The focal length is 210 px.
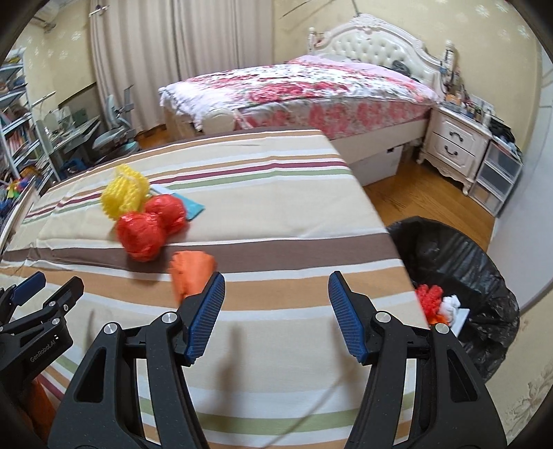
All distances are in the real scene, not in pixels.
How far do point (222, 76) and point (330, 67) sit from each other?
3.646 feet

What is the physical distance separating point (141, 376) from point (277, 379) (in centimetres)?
9.4

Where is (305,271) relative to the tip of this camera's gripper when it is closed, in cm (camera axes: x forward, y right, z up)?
(2.7, 2.0, 0.0)

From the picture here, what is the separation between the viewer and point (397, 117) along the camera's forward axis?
97.8cm

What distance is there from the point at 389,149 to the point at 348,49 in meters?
1.571

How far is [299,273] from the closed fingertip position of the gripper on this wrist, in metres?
0.030

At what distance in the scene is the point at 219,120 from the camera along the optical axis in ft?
1.607

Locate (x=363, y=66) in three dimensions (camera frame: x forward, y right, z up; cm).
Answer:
(139.8, 75.9, 138.2)

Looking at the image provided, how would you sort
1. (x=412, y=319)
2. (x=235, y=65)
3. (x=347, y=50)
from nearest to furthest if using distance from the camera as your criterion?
(x=412, y=319), (x=347, y=50), (x=235, y=65)

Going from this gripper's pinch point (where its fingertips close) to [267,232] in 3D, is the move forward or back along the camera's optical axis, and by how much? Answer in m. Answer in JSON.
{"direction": "forward", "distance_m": 0.056}

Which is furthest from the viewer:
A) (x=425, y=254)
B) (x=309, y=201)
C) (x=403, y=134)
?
(x=403, y=134)

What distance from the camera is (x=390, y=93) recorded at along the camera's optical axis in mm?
865

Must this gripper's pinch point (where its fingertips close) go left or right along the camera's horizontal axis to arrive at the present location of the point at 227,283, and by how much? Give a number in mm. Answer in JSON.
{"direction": "left", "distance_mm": 38}

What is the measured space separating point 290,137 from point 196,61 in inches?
107.29

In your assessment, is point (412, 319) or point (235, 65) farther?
point (235, 65)

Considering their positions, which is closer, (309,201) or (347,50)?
(309,201)

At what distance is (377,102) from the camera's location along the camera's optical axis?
823 mm

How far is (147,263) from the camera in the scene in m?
0.167

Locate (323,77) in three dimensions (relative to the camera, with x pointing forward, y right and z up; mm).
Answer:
(914, 244, 768)

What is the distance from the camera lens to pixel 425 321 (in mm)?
116

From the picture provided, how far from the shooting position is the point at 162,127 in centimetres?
234.1

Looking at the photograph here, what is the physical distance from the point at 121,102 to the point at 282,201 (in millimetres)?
2842

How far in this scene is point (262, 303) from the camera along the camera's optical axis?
0.460 feet

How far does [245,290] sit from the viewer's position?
14.8 centimetres

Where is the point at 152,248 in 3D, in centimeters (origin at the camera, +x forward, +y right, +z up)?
(15.3, -10.2, -2.1)
